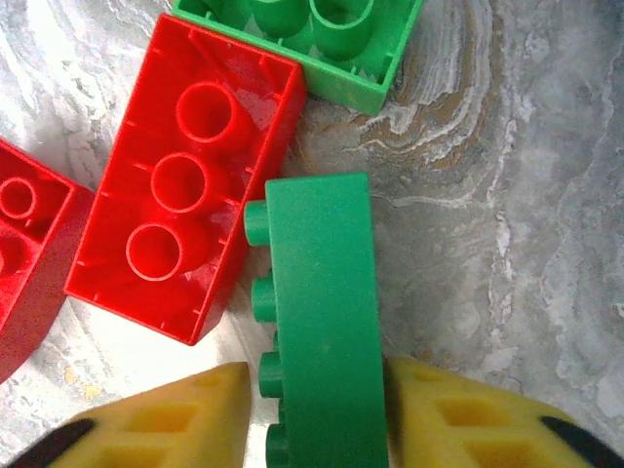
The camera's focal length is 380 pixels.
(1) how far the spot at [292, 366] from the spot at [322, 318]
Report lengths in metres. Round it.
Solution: 0.01m.
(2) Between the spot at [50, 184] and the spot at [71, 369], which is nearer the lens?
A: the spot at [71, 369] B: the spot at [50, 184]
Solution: B
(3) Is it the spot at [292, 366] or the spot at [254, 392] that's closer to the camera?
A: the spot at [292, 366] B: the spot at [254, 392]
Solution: A
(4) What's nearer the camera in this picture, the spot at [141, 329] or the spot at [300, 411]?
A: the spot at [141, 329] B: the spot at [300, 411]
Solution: B
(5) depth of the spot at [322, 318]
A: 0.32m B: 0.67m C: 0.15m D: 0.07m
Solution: D
